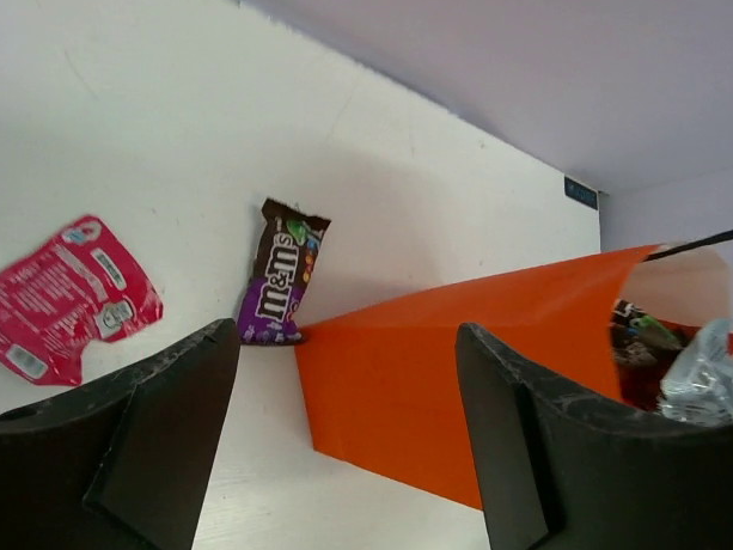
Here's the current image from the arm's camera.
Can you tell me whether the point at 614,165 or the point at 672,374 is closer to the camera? the point at 672,374
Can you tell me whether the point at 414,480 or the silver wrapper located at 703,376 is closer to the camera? the silver wrapper located at 703,376
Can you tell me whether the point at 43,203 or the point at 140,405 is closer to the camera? the point at 140,405
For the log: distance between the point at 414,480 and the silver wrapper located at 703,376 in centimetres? around 19 cm
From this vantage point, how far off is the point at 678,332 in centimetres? around 30 cm
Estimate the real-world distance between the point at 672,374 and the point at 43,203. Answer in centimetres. around 41 cm
